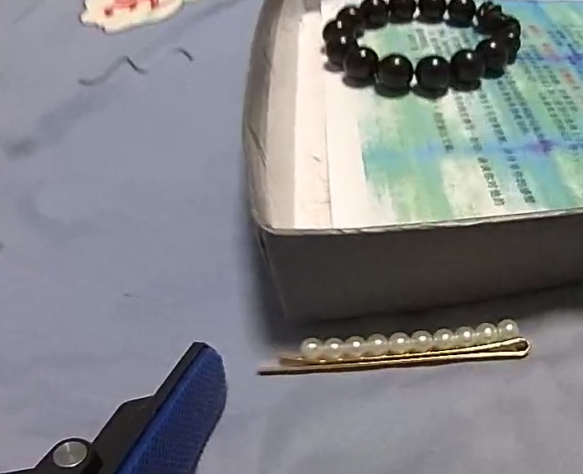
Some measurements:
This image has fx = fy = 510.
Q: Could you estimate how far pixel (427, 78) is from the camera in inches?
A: 7.2 inches
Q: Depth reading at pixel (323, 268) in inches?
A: 4.5 inches
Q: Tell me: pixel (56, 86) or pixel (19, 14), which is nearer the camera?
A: pixel (56, 86)
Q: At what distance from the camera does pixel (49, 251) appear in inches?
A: 6.3 inches
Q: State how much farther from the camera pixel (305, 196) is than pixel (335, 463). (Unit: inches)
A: 2.2 inches
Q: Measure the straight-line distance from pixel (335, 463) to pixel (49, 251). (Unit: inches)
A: 4.5 inches
